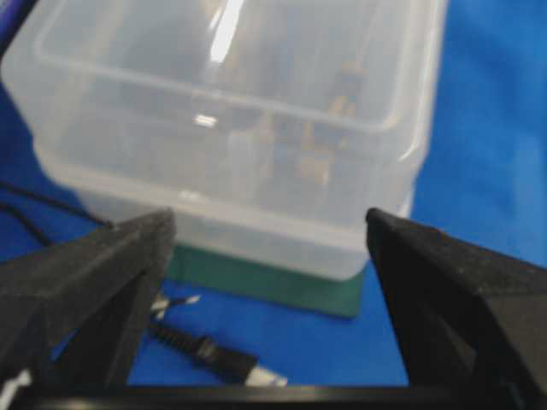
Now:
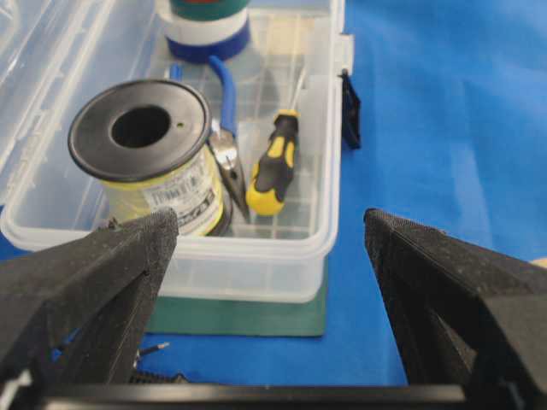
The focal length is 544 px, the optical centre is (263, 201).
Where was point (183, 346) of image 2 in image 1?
[212, 303]
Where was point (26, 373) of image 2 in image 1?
on the gripper
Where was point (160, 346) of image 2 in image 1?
[188, 299]
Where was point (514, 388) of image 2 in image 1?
on the gripper
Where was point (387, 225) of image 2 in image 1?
on the gripper
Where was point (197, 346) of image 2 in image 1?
[227, 306]
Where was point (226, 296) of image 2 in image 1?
[262, 260]
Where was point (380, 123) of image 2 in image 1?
[448, 93]
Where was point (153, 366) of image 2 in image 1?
[180, 320]
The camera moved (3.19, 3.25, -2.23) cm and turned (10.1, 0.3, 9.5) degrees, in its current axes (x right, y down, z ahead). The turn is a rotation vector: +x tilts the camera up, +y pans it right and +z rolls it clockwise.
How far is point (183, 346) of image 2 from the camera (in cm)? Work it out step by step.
Match in image 1: (212, 303)
Lens distortion: small
Corrected for the turn = (212, 303) rotated by (-10.1, -0.3, -9.5) degrees = (233, 414)
Disparity in y = 414 - 346 = 68 px
Pixels from centre = 414 - 201 = 213 px
Depth = (focal length * move down - pixels from centre * move ahead) / disparity = (544 * 3.25 - 213 * (-2.23)) / 68 = (1768 - (-474.99)) / 68 = 2242.99 / 68 = 33.0 cm
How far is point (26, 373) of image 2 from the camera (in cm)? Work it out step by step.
Match in image 1: it moves with the camera, so can't triangulate
Estimated depth: about 8.8 cm
